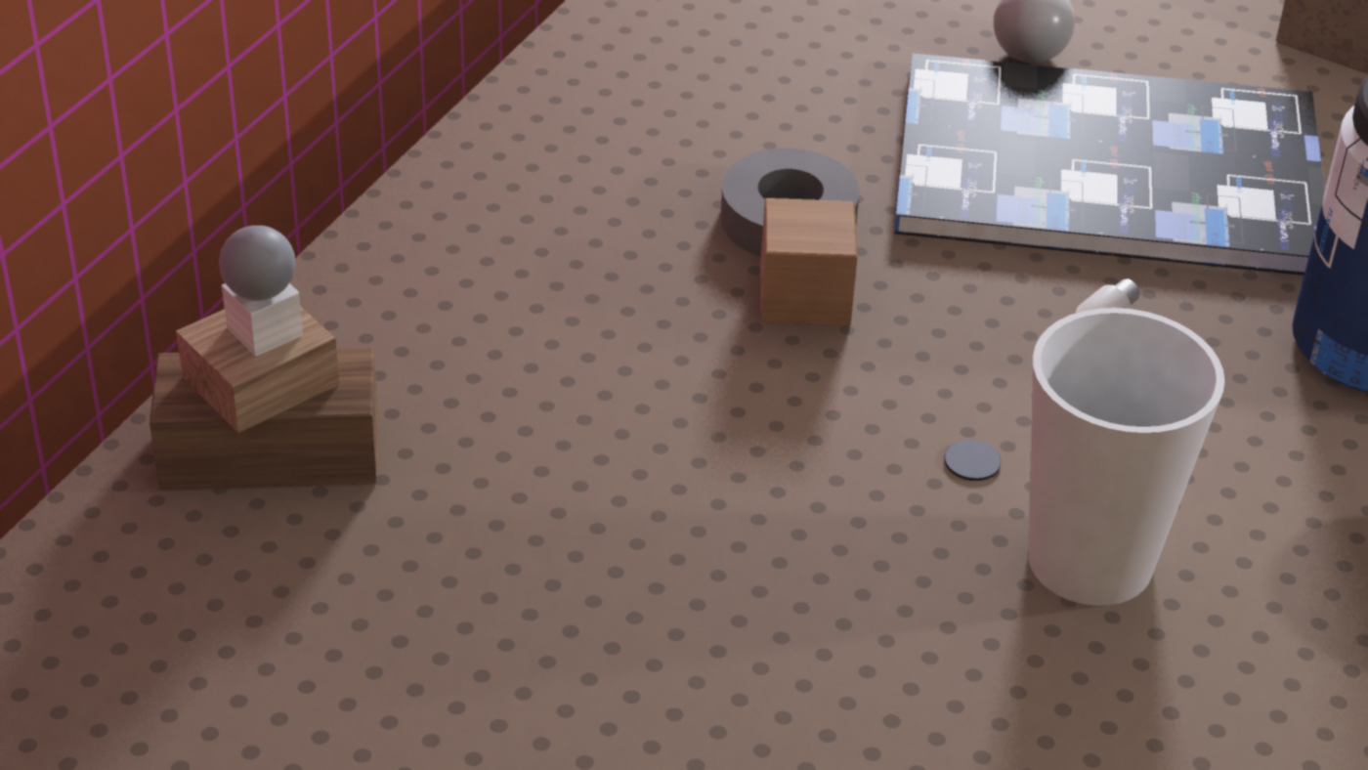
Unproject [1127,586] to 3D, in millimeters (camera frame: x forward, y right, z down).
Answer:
(1005, 181, 82)

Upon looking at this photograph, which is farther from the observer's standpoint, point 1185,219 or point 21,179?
point 1185,219

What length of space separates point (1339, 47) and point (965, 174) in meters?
0.245

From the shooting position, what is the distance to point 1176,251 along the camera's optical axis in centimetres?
118.3

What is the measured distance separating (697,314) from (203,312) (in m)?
0.284

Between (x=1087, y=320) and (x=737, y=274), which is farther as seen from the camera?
(x=737, y=274)

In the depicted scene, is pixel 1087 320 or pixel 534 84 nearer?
pixel 1087 320

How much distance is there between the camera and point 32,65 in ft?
3.523

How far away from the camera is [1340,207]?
1073 mm

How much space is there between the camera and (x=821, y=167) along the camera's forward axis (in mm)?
1202

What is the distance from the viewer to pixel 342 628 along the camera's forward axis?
0.988 metres

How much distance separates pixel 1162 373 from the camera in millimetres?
995

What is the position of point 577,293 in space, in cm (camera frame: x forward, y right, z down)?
(115.3, -5.0, -4.3)

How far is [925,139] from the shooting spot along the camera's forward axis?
1.235 m

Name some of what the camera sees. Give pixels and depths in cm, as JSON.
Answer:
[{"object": "block", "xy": [260, 376], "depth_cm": 100.5}, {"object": "cup", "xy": [1107, 468], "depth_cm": 95.0}]

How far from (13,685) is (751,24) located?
568 millimetres

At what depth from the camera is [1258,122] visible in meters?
1.255
